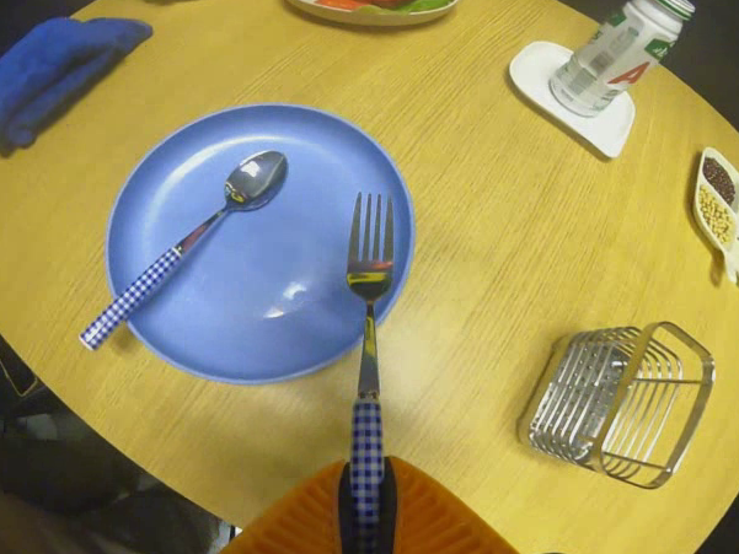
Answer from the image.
<question>the depth at the blue plate at pixel 214,328 in cm? Reply in plain English.</question>
<answer>From the lens, the blue plate at pixel 214,328 is about 24.2 cm away.</answer>
<question>With pixel 617,42 as zero, what's the depth of pixel 514,76 in cm? Reply in plain English.</question>
<answer>The depth gap between pixel 617,42 and the farther pixel 514,76 is 10.5 cm.</answer>
<question>Where along the depth axis is pixel 439,305, counting from the camera in cm? Reply in plain English.</question>
<answer>Pixel 439,305 appears at a camera distance of 27.2 cm.</answer>
<question>Checking: how far is pixel 332,543 from my camera right now in cm? Reply in plain English.</question>
<answer>Relative to the camera, pixel 332,543 sits at a depth of 7.8 cm.</answer>
